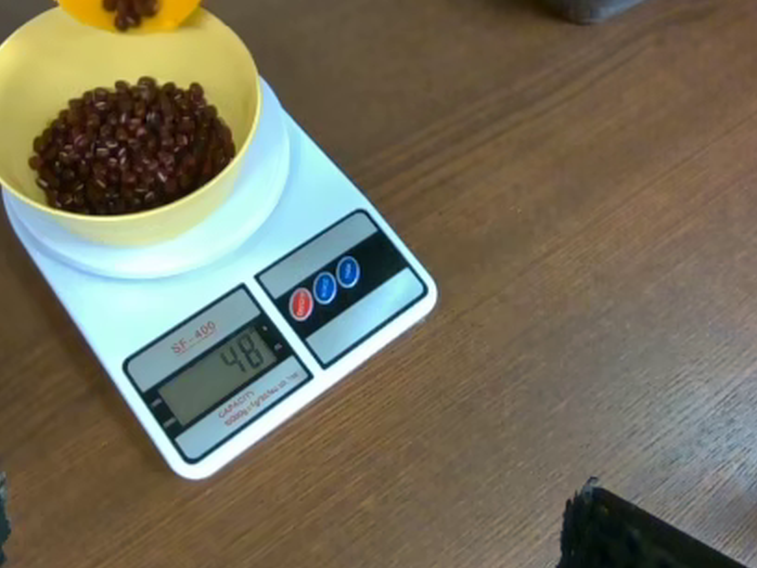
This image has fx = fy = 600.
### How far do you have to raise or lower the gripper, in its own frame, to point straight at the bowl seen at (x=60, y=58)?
The up/down move of the end effector in its own frame that lines it up with the bowl seen at (x=60, y=58) is 5.1 centimeters up.

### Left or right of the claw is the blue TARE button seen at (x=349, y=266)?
My answer: right.

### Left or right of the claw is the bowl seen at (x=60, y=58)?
My answer: left.

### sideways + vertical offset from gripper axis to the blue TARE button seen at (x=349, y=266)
Go 2.8 centimeters right and 4.3 centimeters down.

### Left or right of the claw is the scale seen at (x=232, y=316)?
My answer: left.

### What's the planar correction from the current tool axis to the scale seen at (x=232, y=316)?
To center the scale seen at (x=232, y=316) on the tool axis, the gripper moves 2.8 centimeters left and 5.8 centimeters down.

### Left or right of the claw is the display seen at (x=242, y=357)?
My answer: left.

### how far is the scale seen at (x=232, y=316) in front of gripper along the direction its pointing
Approx. 18.0 centimeters.

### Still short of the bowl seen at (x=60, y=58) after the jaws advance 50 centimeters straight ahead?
Nope.

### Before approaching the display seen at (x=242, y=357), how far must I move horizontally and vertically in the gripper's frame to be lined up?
It's 2.3 centimeters left and 7.3 centimeters down in the gripper's frame.

